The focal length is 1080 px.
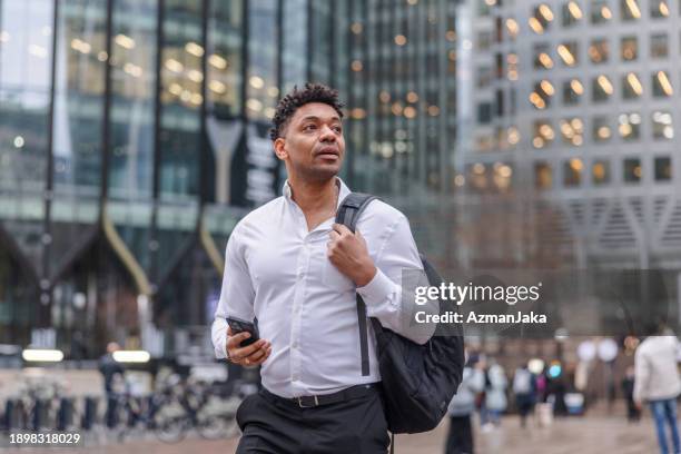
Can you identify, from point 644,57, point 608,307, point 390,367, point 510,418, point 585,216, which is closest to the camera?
point 390,367

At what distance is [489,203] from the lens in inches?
977

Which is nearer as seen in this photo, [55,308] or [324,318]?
[324,318]

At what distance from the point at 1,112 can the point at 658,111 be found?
105 ft

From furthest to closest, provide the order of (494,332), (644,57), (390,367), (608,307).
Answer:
(644,57), (608,307), (494,332), (390,367)

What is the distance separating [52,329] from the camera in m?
37.6

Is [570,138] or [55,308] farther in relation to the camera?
[55,308]

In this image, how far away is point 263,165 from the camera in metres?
37.1

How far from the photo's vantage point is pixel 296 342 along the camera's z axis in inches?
121

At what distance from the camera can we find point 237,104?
133 ft

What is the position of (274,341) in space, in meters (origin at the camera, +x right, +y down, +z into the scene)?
(-0.19, 0.33, 3.15)

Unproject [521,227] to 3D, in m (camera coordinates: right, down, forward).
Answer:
(2.98, 0.01, 17.73)

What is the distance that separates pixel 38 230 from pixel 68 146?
3.12m

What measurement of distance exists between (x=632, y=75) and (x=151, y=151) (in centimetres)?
3152

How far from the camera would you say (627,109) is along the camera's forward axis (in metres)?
9.84

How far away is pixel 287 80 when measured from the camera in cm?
4181

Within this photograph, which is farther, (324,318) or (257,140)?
(257,140)

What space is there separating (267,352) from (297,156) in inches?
23.2

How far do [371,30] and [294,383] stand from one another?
36553 millimetres

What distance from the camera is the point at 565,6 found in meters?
9.73

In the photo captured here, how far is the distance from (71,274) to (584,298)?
121ft

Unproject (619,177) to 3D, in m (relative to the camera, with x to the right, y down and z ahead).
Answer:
(3.01, -0.53, 11.61)

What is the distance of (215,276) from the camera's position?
40.0 m
